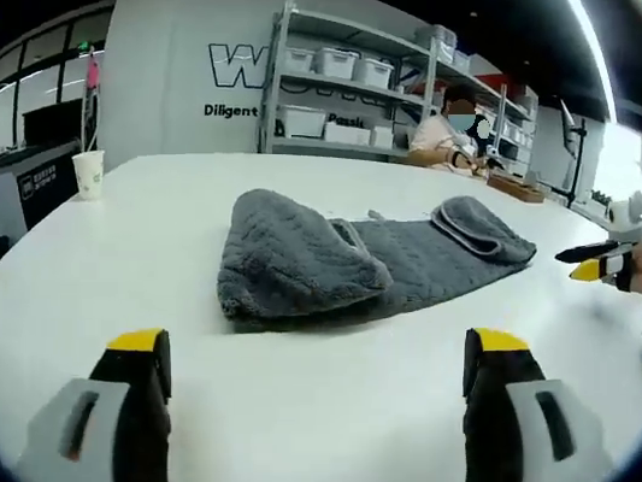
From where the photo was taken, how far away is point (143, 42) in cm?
132.1

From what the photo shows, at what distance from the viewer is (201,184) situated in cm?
46.7

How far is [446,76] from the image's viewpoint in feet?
7.952

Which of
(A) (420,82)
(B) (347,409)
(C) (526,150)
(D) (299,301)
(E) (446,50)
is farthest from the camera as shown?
(C) (526,150)

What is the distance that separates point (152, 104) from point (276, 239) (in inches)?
95.13

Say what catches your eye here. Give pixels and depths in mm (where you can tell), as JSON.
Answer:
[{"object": "paper cup", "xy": [88, 174]}, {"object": "seated person", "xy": [443, 137], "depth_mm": 1328}, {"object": "grey towel", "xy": [359, 258], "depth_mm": 211}]

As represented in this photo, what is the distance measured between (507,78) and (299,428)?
568.1 centimetres

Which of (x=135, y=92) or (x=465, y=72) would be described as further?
(x=465, y=72)

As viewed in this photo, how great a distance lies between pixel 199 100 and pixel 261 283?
97.73 inches

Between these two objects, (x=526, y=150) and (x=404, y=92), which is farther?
(x=526, y=150)

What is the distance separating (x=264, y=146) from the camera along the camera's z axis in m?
2.251

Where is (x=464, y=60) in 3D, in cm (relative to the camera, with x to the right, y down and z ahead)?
(175.4, -210.8, 211.2)

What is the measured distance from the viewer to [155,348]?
8.0 centimetres

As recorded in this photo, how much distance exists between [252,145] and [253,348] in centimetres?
252.6

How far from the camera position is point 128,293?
0.173 meters

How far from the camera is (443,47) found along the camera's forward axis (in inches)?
76.23

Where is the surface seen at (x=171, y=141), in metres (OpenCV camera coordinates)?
(-1.443, -0.933, 2.009)

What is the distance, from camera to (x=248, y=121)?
2.237 meters
